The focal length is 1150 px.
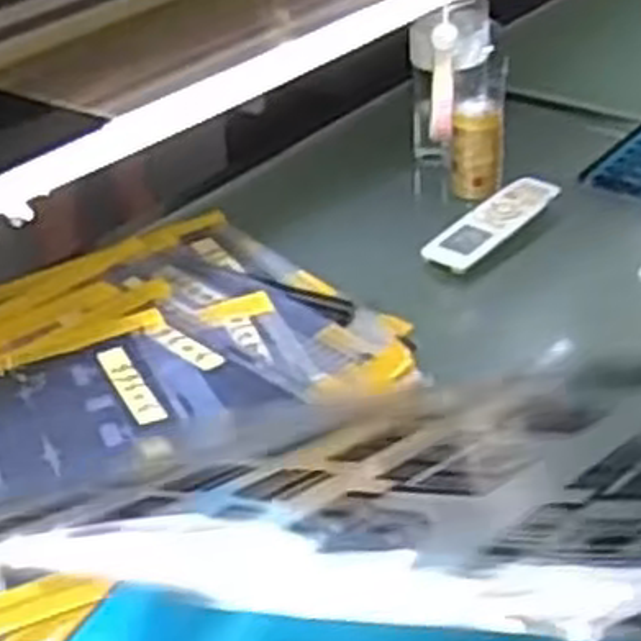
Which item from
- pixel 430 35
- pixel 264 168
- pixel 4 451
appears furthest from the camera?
pixel 264 168

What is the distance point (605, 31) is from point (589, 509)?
64.22 inches

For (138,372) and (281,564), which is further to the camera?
(138,372)

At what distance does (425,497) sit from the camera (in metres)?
0.38

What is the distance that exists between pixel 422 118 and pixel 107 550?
0.85 metres

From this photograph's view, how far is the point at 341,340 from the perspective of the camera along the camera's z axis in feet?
3.08

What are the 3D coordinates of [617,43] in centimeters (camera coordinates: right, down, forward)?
(47.9, -44.8, 185.5)

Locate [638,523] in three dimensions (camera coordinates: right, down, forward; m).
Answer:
(0.089, 0.057, 0.322)

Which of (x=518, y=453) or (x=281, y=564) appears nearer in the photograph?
(x=281, y=564)

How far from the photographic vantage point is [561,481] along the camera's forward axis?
37.7 cm

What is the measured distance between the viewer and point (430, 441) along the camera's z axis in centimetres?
45.3

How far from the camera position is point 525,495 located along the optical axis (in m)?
0.36

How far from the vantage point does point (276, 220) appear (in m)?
1.27

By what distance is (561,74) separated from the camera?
1.88 meters

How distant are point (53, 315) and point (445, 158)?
1.462 ft

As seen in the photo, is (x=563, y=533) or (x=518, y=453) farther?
(x=518, y=453)

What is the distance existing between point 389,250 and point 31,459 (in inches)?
20.79

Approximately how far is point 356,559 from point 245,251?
0.75m

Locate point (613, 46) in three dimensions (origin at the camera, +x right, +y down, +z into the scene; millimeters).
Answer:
(474, -443, 1857)

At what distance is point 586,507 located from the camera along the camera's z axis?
0.34 meters

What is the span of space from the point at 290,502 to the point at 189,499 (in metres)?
0.04

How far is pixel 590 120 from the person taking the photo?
4.034 ft

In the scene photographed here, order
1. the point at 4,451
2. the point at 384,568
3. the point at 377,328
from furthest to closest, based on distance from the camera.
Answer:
1. the point at 377,328
2. the point at 4,451
3. the point at 384,568
